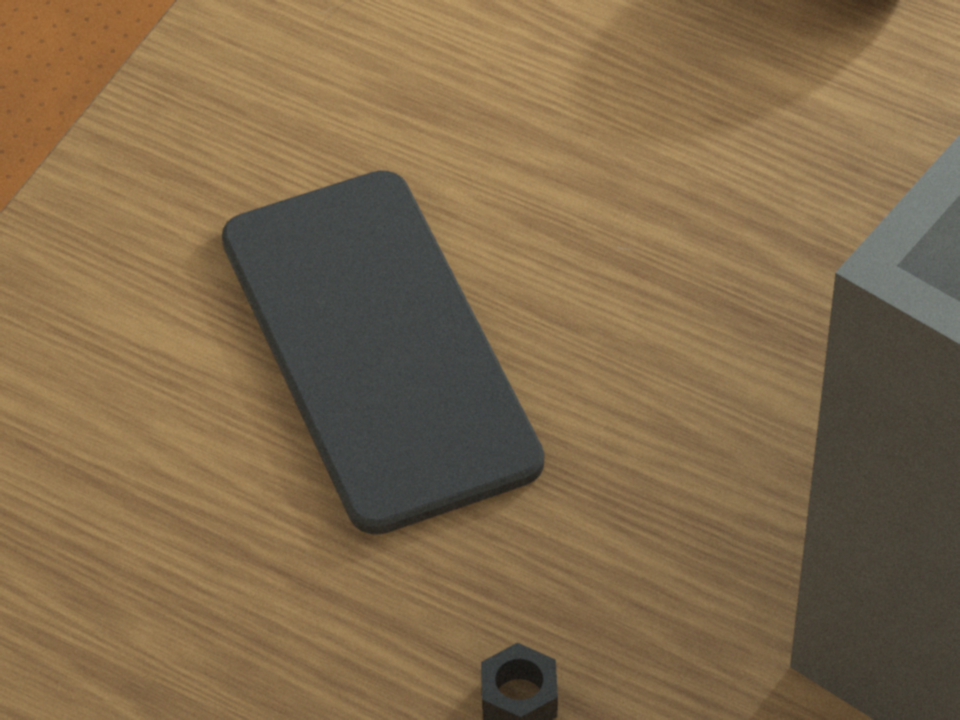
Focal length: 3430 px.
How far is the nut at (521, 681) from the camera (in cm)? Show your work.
Physical size ≈ 2.5 cm
Edges: (481, 681), (556, 681)
Apparent size = 556 − 481 = 75 px
Depth = focal length × physical size ÷ apparent size = 3430 × 2.5 ÷ 75 = 114.3 cm
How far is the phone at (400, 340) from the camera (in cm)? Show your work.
Physical size ≈ 7.5 cm
Edges: (290, 392), (470, 308)
Apparent size = √((470 − 290)² + (392 − 308)²) = 199 px
Depth = focal length × physical size ÷ apparent size = 3430 × 7.5 ÷ 199 = 129.3 cm
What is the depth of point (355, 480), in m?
1.222
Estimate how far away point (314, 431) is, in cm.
123.6
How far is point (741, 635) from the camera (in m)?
1.191
